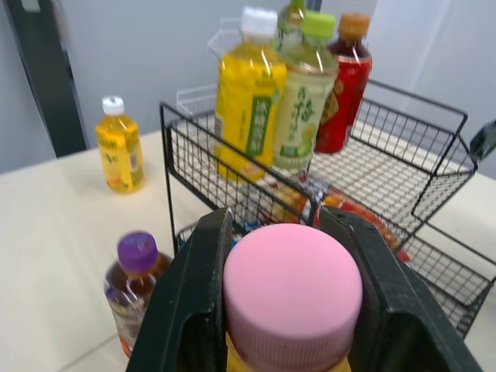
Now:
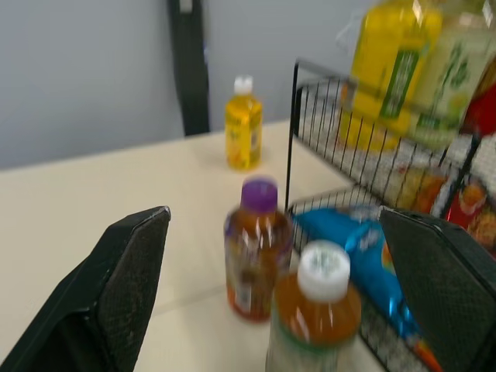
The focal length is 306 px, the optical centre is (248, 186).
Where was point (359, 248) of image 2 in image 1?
hidden
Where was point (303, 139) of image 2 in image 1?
[179, 175]
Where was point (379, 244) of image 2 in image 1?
hidden
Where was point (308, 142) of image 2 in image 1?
[184, 179]
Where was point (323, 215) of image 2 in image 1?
hidden
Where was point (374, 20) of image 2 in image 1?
[228, 69]
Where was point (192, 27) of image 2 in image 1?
[43, 29]
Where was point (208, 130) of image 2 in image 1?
[84, 146]
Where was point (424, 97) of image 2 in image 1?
[282, 130]
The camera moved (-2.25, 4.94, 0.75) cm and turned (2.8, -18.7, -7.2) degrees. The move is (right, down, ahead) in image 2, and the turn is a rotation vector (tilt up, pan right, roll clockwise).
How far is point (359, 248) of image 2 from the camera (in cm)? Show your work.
In image 1: hidden, so can't triangulate
Depth ≈ 28.8 cm
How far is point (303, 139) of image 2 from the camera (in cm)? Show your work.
In image 1: (179, 175)
Lens distortion: small
Corrected for the turn = (179, 175) rotated by (-2.8, 18.7, 7.2) degrees = (281, 188)
Parallax in y = 188 - 139 = 49 px
Pixels from centre = 188 - 186 = 2 px
Depth = (focal length × move down - pixels from centre × move ahead) / parallax = (306 × 4.94 - 2 × 0.75) / 49 = (1511.64 - 1.5) / 49 = 1510.14 / 49 = 30.8 cm
